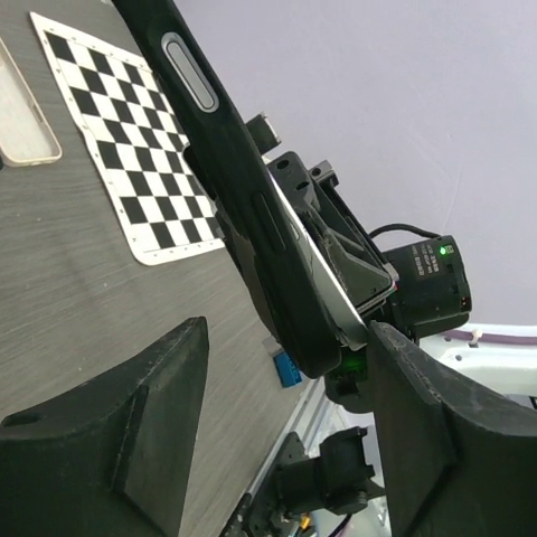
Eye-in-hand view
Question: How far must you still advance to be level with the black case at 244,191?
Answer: 1.4 centimetres.

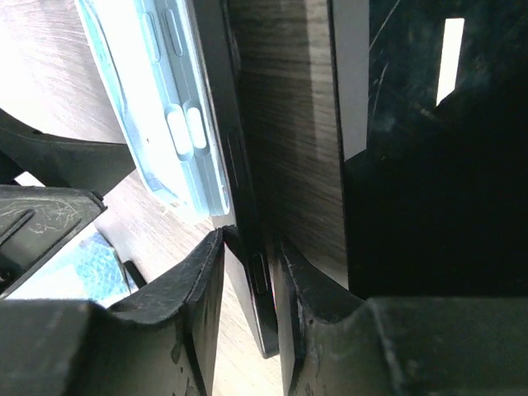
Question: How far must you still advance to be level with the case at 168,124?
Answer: 4.2 centimetres.

